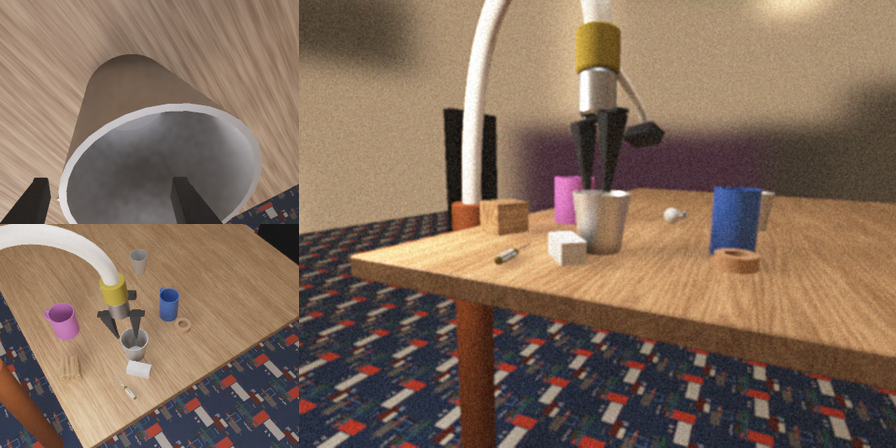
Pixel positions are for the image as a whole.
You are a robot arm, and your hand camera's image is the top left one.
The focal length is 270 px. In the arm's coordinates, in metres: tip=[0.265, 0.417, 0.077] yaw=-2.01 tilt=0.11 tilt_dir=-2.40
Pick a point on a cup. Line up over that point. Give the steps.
Cup: at (150, 156)
Going straight down, the gripper lands at: (97, 95)
Gap right in the image ≈ 0.032 m
Gap up in the image ≈ -0.033 m
Image right, in the arm's axes = (cos(yaw), sin(yaw)) = (cos(-2.01), sin(-2.01)) = (-0.425, -0.905)
Image up, in the arm's axes = (-sin(yaw), cos(yaw)) = (0.905, -0.425)
Move = gap right * image right + gap up * image up = 0.032 * (-0.425, -0.905) + (-0.033) * (0.905, -0.425) = (-0.043, -0.015) m
Target = tip + move = (0.265, 0.417) + (-0.043, -0.015) = (0.222, 0.402) m
Distance to move = sqrt((-0.043)^2 + (-0.015)^2) = 0.046 m
Lined up before moving (within 0.02 m)? 0.046 >= 0.02, so no
